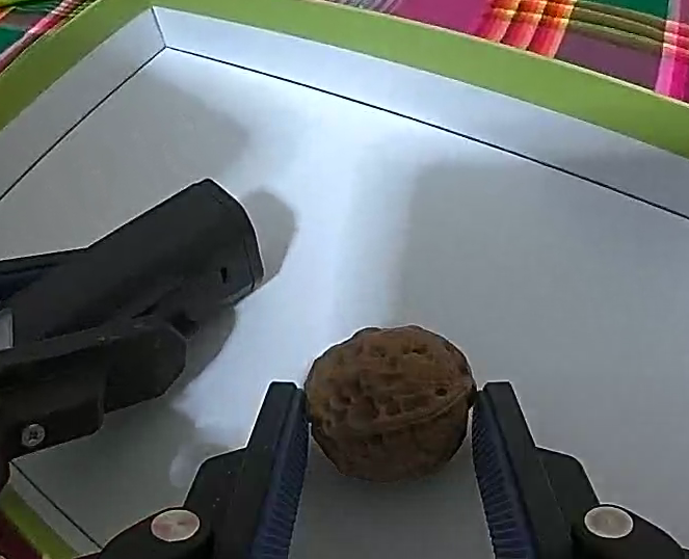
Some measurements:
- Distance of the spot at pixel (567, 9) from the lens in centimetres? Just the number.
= 21.6
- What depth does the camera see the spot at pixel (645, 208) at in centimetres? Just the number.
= 15.4
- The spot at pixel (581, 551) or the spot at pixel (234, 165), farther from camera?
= spot at pixel (234, 165)
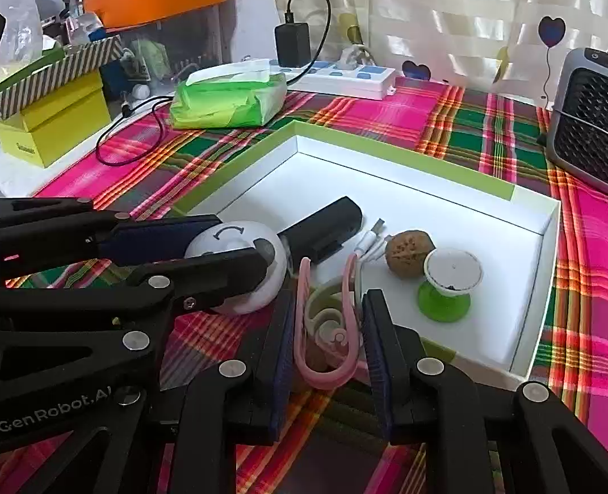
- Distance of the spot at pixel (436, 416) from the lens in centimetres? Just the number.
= 6.5
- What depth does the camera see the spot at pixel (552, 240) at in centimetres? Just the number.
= 18.3
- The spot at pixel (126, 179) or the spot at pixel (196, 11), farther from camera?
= spot at pixel (196, 11)
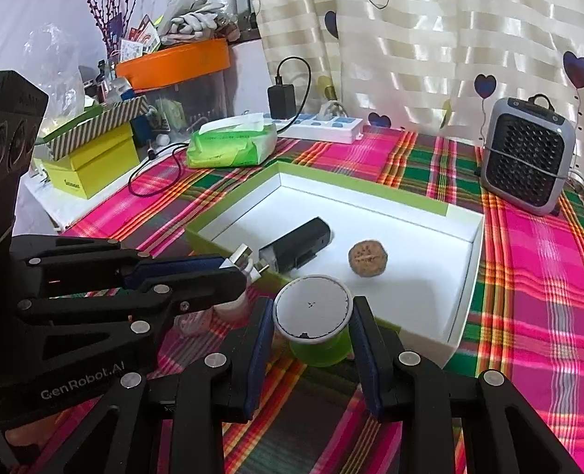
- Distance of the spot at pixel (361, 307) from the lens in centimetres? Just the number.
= 10.7
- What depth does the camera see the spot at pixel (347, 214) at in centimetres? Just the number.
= 29.8
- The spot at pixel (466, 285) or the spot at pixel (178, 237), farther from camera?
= spot at pixel (178, 237)
